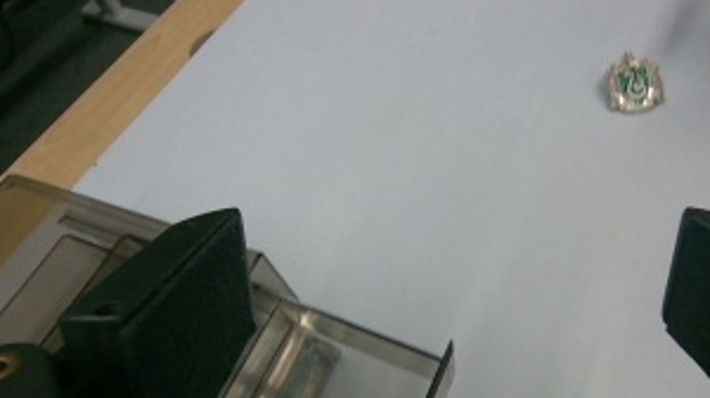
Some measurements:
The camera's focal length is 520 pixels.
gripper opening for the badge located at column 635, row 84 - 1.3 in.
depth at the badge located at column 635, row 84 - 12.5 in.
